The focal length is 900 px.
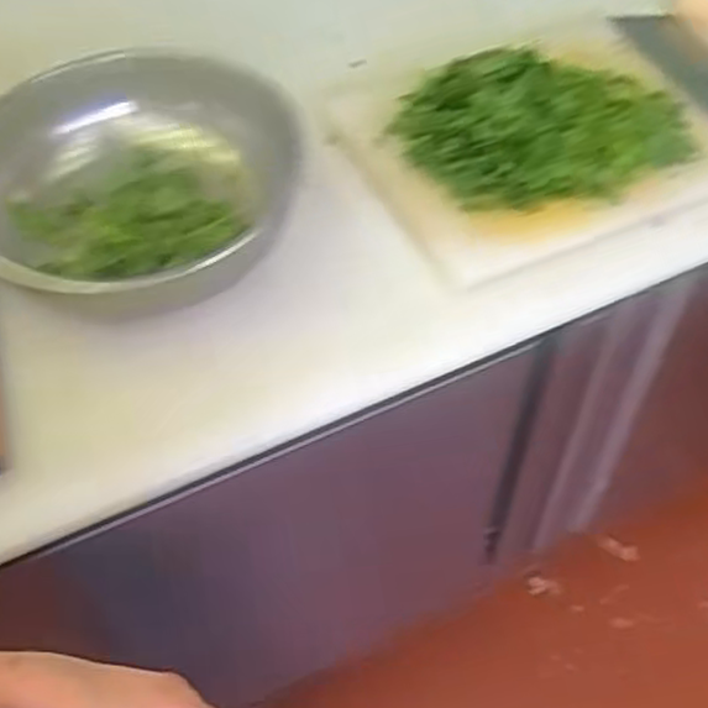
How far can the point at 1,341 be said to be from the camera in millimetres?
705

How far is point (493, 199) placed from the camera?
2.747 ft

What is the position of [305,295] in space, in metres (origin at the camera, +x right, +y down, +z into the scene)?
(-0.042, -0.050, 0.775)

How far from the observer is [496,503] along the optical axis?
1.161 meters

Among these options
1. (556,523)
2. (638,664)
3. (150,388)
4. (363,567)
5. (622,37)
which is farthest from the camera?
(638,664)

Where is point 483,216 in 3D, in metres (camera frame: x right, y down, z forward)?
(0.119, -0.126, 0.834)

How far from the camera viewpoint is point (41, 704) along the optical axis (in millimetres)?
427

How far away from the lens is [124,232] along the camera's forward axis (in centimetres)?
79.3

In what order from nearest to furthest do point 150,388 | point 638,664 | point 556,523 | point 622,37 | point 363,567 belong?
point 150,388
point 622,37
point 363,567
point 556,523
point 638,664

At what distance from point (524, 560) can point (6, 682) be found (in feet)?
3.663

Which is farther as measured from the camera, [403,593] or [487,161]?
[403,593]

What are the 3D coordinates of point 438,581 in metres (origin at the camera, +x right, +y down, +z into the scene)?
(0.111, 0.303, 1.214)

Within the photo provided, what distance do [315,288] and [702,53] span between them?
1.731ft

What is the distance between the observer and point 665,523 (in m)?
1.534

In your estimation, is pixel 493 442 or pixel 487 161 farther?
pixel 493 442

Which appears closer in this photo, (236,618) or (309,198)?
(309,198)

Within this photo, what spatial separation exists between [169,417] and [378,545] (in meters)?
0.469

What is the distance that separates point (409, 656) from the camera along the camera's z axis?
1.344 m

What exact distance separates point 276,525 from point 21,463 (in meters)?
0.388

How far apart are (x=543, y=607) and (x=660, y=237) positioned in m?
0.775

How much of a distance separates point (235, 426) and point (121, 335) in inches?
4.96

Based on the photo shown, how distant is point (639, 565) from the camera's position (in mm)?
1496

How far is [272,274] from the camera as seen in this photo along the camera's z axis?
0.781 m
